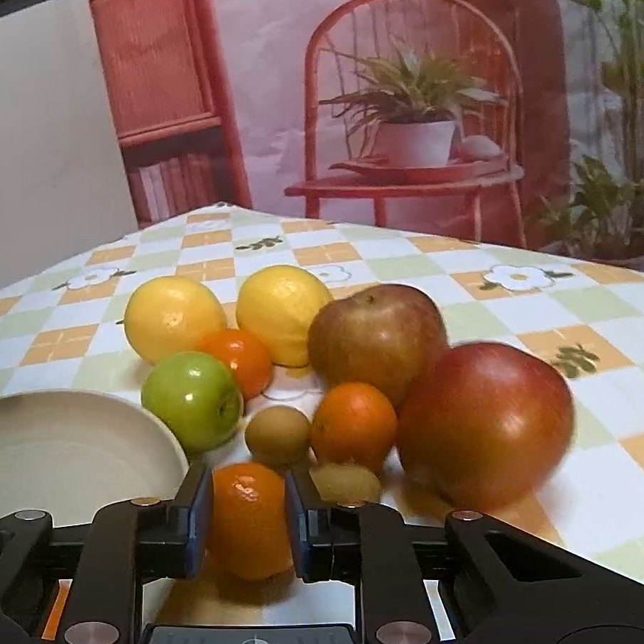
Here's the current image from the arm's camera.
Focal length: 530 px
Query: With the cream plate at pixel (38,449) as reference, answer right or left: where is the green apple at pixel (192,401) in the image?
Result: right
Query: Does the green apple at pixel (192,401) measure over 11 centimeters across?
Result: No.
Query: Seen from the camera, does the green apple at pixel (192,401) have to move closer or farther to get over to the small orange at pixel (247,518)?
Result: closer
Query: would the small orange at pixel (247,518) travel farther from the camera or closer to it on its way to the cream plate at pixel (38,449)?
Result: farther
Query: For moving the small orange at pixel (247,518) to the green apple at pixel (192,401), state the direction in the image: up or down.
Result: up
